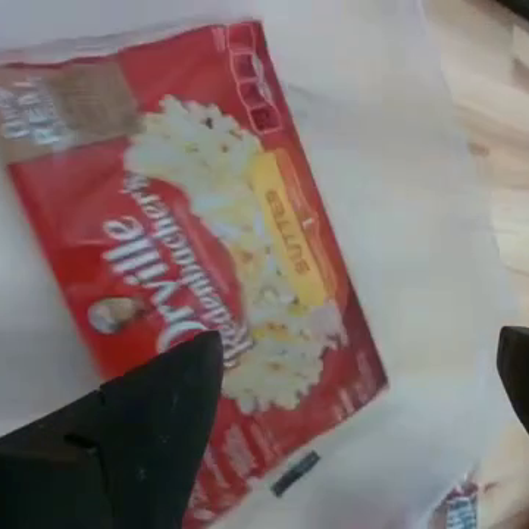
To aim at the popcorn bag at pixel <137, 118>, where should the TCP go, across and up or down? Answer in cm. No need to be exact.
=> Left: 6 cm, up: 5 cm
Ignoring left-right and up-down, how far ahead of the fingers along the tool axis is the popcorn bag at pixel <137, 118>? Answer in cm. No need to be exact.
=> 5 cm
